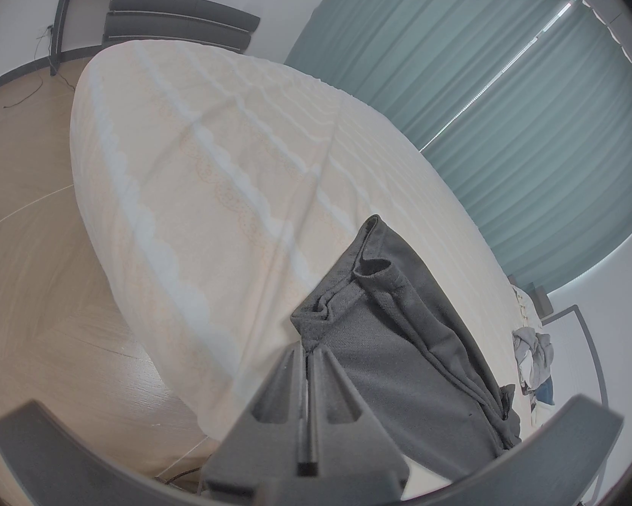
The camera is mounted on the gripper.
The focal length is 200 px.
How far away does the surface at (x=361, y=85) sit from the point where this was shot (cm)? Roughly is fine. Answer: It's about 129 centimetres away.
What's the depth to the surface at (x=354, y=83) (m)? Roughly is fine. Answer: It's 1.30 metres away.
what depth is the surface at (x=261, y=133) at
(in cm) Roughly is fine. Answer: It's about 19 centimetres away.
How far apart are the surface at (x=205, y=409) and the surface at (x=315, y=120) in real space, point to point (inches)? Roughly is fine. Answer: The distance is about 15 inches.
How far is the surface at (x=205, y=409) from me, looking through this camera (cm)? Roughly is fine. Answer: 7 centimetres.
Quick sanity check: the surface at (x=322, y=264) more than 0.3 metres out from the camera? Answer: Nope
